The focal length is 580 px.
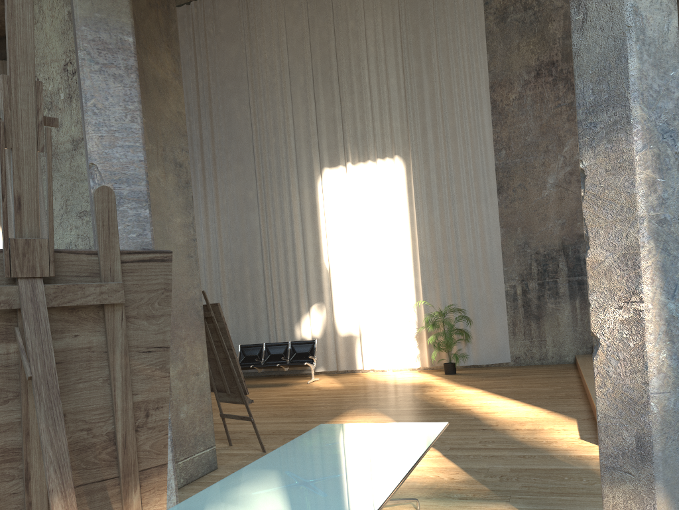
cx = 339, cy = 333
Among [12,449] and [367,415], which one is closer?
[12,449]

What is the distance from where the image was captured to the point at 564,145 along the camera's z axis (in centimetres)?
1099

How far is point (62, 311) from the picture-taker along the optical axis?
4.22ft

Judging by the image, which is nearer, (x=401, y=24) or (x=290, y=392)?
(x=290, y=392)

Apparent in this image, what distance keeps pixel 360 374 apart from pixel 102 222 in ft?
36.9

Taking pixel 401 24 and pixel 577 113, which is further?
pixel 401 24

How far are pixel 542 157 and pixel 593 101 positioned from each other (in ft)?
30.3

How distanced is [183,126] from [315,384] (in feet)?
22.3

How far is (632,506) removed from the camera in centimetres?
263

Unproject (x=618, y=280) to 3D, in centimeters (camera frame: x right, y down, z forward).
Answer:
(124, -24, 259)

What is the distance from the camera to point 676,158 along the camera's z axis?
2560 millimetres

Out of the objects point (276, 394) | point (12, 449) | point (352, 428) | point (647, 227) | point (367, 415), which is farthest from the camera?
point (276, 394)

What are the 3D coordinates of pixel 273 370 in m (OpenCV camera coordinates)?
(-1.49, 0.82, 13.15)

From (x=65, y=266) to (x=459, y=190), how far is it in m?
11.0

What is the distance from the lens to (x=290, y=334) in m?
13.0

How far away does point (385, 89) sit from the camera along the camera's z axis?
39.2 feet

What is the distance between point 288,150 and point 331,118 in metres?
1.14

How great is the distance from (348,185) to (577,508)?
9.67 meters

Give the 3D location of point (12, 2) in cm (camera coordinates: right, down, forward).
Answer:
(-61, -62, 109)

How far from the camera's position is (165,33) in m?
5.07

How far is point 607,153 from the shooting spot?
2.59m

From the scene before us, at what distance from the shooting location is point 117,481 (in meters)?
1.47

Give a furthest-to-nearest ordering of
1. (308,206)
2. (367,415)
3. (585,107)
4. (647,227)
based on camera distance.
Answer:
1. (308,206)
2. (367,415)
3. (585,107)
4. (647,227)
